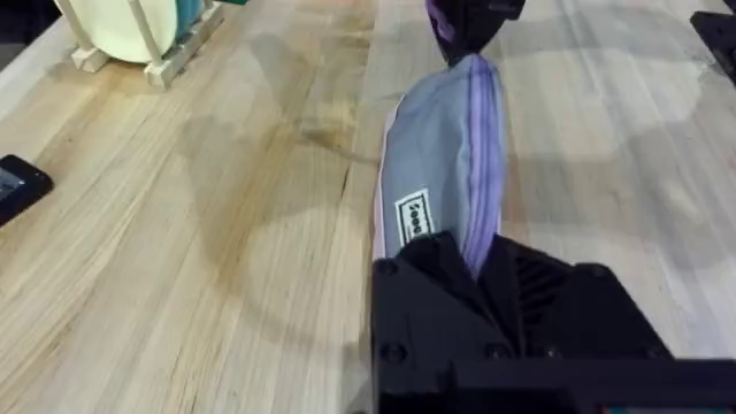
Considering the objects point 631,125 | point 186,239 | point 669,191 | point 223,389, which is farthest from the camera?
point 631,125

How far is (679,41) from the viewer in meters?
0.481

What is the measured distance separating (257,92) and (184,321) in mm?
214

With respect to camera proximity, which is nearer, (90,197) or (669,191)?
(90,197)

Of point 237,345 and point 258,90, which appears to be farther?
point 258,90

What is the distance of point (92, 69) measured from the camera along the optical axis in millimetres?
371

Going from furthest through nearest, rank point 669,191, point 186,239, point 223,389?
point 669,191
point 186,239
point 223,389

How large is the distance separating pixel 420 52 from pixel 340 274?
0.268 m

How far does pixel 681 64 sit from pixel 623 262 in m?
0.300

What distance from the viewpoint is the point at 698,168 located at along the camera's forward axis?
35.4 centimetres

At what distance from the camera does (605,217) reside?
1.026ft

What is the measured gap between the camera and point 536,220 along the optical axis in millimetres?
308

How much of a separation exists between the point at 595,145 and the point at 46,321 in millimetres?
417

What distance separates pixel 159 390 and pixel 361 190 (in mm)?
178

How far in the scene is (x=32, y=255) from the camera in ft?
0.861

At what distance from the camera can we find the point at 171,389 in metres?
0.221

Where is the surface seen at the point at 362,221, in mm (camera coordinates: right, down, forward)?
(-1, 7, 296)

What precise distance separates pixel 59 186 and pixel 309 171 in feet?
0.578

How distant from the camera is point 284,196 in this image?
305 mm

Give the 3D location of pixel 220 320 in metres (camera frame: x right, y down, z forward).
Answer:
(-0.085, 0.064, 0.245)

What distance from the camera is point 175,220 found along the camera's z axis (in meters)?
0.286

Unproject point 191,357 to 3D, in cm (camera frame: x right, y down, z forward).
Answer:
(-9.6, 8.1, 23.2)

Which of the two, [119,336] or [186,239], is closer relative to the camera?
[119,336]
